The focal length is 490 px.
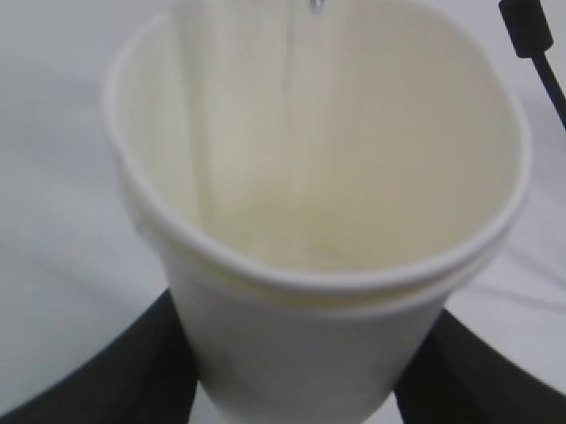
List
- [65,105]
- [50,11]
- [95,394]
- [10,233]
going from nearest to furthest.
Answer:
[95,394] → [10,233] → [65,105] → [50,11]

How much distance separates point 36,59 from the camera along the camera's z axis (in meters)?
0.33

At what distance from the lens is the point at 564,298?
25.7 centimetres

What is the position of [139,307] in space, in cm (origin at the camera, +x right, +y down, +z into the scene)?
(-6.4, 4.2, 22.3)

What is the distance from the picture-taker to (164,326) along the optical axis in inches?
3.77

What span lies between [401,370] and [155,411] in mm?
50

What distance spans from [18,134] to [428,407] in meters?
0.27

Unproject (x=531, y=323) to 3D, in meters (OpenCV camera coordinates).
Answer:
(0.122, 0.055, 0.245)

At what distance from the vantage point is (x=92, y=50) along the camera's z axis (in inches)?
13.49

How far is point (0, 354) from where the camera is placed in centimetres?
20.2

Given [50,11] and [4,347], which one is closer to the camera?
[4,347]

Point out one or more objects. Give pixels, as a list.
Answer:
- cup (307, 366)

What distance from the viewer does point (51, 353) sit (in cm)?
20.5

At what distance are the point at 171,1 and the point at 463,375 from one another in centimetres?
39.5

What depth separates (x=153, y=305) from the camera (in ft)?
0.34

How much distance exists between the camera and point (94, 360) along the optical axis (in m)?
0.09

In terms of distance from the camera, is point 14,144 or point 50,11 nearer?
point 14,144

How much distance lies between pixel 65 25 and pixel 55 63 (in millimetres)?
48
